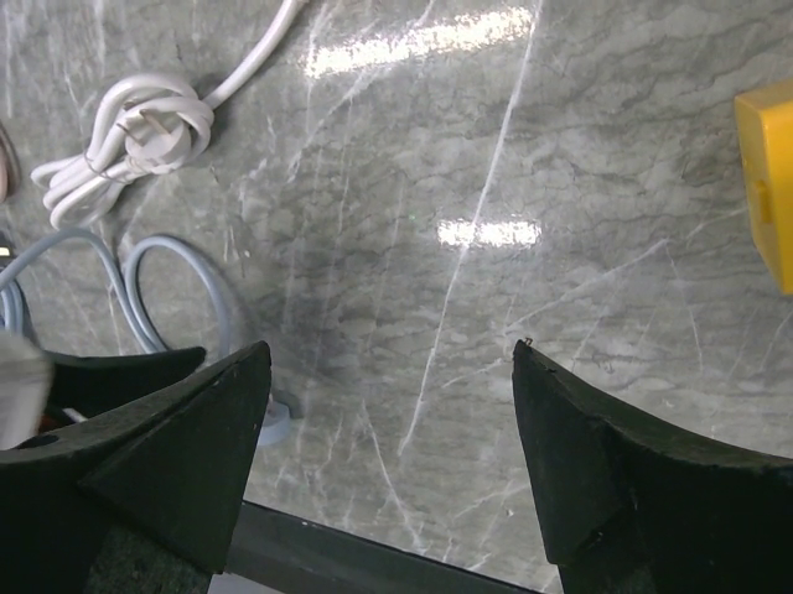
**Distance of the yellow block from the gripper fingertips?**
Roughly 13.0 centimeters.

